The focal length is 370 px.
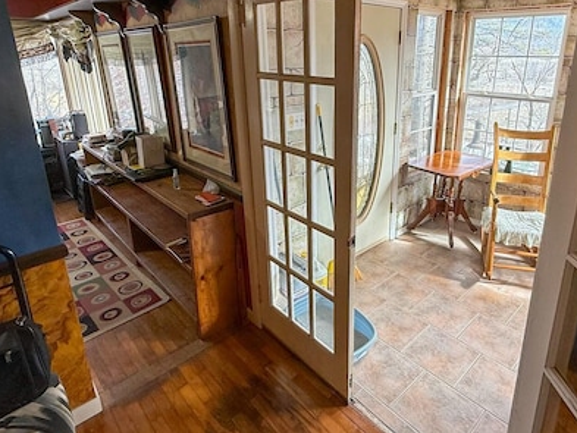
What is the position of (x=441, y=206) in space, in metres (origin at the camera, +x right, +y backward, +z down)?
(1.57, -3.59, -0.12)

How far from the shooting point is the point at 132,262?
3.39 meters

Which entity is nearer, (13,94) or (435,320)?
(13,94)

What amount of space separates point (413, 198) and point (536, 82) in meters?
1.53

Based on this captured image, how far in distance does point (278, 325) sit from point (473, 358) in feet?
3.78

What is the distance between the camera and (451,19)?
118 inches

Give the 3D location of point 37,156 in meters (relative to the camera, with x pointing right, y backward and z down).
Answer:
(-0.94, -1.55, -0.25)

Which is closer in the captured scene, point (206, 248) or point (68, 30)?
point (206, 248)

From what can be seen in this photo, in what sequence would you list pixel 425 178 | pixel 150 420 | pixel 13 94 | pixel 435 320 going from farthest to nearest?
1. pixel 425 178
2. pixel 435 320
3. pixel 150 420
4. pixel 13 94

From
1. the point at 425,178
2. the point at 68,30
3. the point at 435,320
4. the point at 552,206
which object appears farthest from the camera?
the point at 68,30

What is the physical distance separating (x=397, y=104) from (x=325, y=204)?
1.68 m

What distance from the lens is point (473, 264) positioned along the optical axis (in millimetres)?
3006

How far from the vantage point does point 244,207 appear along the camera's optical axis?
2161 millimetres

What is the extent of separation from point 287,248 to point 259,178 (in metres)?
0.40

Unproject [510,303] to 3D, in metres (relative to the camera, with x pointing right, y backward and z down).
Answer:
(1.59, -2.55, 0.60)

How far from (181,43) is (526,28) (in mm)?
2810

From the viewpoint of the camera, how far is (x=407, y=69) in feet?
9.59

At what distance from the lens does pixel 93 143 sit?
3.86 metres

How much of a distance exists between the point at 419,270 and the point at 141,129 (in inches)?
106

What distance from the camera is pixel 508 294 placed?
2635mm

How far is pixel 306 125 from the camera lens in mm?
1609

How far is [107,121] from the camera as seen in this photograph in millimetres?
4401
